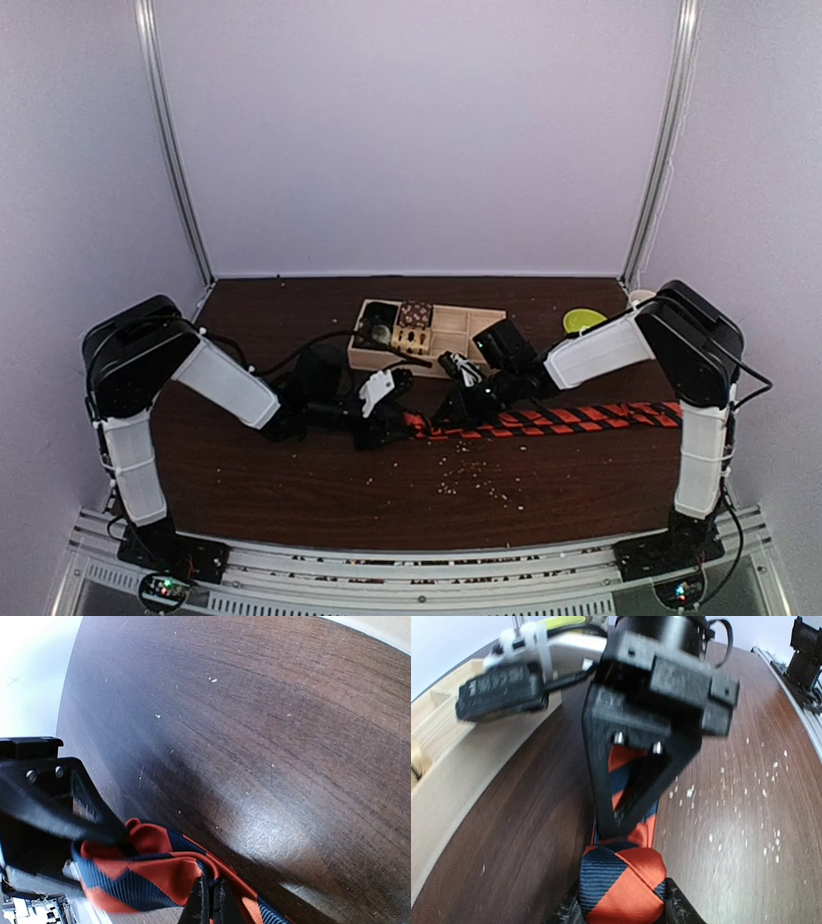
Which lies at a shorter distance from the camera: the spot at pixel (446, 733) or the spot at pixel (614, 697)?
The spot at pixel (614, 697)
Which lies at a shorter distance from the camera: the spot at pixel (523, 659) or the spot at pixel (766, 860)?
The spot at pixel (523, 659)
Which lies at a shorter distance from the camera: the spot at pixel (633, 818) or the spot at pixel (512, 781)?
The spot at pixel (633, 818)
